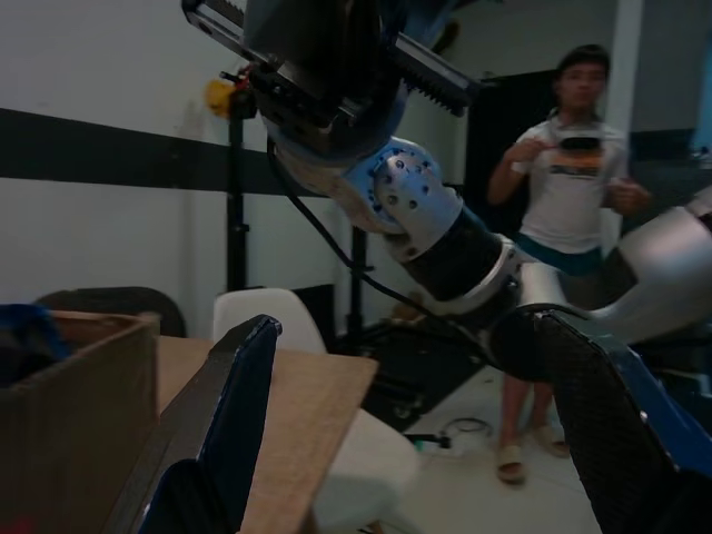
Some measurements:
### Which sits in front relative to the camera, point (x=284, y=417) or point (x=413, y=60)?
Point (x=413, y=60) is closer to the camera.

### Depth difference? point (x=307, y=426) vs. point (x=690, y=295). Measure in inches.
It's 10.9 inches deeper.

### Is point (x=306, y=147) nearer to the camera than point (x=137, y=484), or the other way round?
The nearer one is point (x=137, y=484).

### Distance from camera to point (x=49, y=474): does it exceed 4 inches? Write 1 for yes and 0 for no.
1

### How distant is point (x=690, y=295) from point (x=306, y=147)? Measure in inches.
roughly 9.2 inches

